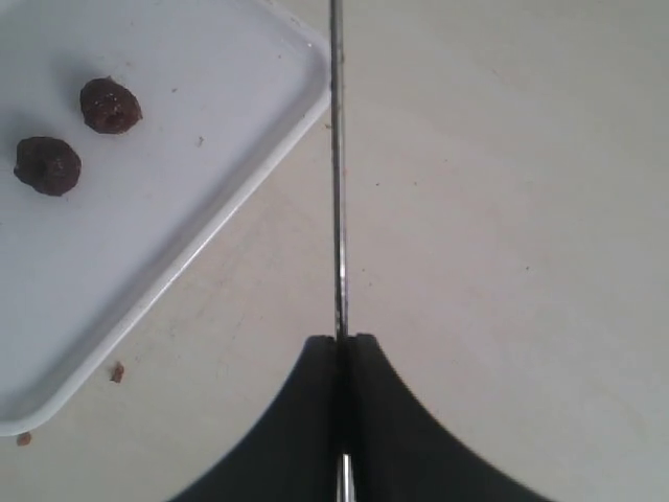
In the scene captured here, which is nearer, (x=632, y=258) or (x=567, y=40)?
(x=632, y=258)

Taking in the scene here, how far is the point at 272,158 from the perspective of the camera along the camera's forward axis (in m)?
0.271

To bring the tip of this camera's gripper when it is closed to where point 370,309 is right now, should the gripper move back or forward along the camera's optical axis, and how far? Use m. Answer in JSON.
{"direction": "forward", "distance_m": 0.144}

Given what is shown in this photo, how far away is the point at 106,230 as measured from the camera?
0.878 feet

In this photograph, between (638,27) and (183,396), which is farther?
(638,27)

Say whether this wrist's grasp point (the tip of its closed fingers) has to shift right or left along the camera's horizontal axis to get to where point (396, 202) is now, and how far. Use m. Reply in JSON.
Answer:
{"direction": "right", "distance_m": 0.033}

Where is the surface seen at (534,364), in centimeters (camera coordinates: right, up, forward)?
(10.1, -6.7, 26.0)

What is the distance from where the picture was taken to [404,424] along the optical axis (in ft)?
0.261

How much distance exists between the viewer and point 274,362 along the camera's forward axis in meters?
0.257

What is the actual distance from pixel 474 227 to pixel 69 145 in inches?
8.41

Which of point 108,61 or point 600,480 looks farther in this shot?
point 108,61

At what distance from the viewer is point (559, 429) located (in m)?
0.253

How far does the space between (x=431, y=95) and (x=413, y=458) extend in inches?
9.80

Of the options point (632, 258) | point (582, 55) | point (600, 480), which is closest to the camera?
point (600, 480)

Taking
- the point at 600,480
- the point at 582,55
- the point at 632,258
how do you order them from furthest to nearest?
the point at 582,55, the point at 632,258, the point at 600,480

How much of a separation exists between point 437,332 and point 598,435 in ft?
0.296

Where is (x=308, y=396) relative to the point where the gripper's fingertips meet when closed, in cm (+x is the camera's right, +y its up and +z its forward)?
(-0.6, 0.5, -3.1)

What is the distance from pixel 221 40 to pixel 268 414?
254 mm

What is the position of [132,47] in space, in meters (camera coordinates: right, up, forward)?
(-0.112, 0.102, 0.290)

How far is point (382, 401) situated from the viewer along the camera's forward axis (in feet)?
0.284

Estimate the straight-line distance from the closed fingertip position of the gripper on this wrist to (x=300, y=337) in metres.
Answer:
0.143

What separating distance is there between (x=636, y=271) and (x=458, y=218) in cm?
9.5

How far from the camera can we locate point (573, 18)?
0.994ft

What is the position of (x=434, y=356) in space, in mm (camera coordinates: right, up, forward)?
(51, -63, 260)

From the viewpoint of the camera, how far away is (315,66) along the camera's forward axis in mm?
287

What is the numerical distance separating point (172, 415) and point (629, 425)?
222 millimetres

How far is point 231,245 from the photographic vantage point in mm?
269
